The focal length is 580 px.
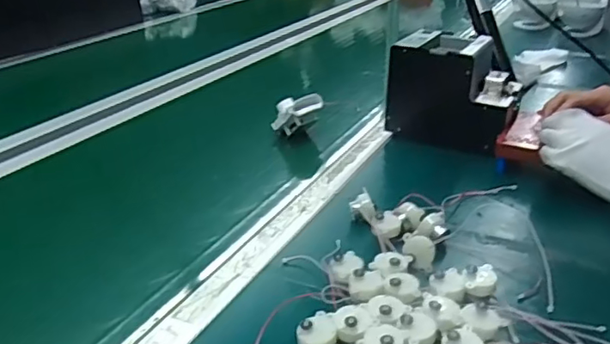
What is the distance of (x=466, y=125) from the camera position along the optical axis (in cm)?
82.4

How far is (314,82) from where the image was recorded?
9.530 ft

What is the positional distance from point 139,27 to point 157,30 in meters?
0.13

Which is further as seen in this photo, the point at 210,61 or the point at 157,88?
the point at 210,61

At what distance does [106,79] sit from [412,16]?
1.11m

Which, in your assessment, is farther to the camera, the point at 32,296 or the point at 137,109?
the point at 137,109

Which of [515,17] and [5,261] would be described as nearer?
[5,261]

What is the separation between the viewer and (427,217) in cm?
63.5

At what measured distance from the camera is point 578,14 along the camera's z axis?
137.9 cm

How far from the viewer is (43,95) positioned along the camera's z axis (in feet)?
4.84

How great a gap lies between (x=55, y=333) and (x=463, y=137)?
0.78 m

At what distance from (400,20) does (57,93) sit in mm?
1214

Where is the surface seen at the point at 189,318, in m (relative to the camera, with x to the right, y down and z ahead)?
(-0.106, 0.134, 0.528)

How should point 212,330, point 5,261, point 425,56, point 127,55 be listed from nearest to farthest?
1. point 212,330
2. point 425,56
3. point 5,261
4. point 127,55

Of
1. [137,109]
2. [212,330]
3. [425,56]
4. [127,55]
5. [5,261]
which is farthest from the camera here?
[127,55]

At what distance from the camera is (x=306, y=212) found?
0.69m

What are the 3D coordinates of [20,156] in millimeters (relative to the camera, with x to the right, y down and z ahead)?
(-449, -24, 911)

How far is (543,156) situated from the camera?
70.6 centimetres

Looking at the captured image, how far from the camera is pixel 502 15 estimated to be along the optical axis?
1.57 metres

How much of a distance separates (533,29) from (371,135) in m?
0.82

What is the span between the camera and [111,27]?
1.63 m

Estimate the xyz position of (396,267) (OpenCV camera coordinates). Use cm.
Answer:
(8.7, 9.1, 55.0)

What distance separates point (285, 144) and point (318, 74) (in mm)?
2047
